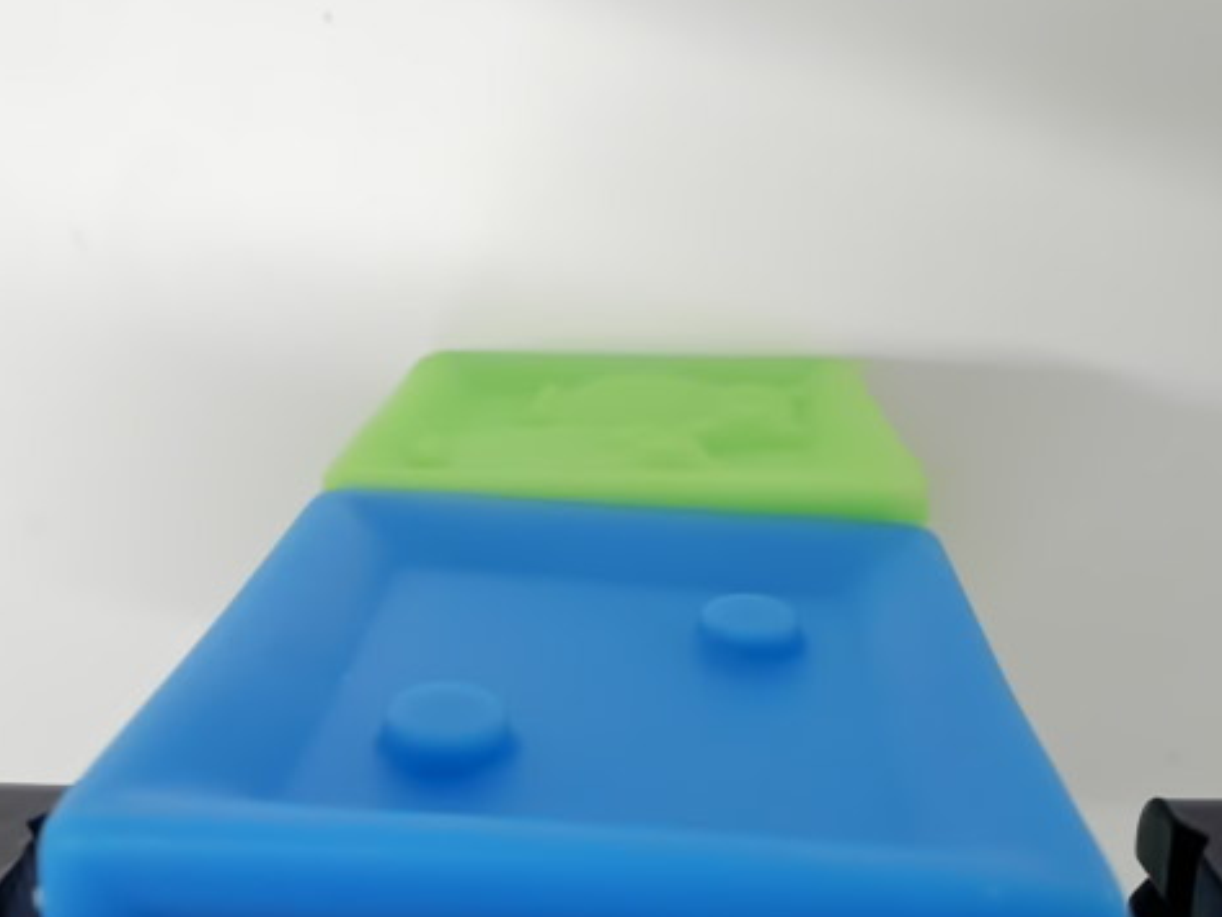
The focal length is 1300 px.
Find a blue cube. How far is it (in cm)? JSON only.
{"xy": [414, 866], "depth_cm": 6.7}
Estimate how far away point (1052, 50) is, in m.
0.15
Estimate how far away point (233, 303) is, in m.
0.16
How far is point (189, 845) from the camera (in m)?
0.07
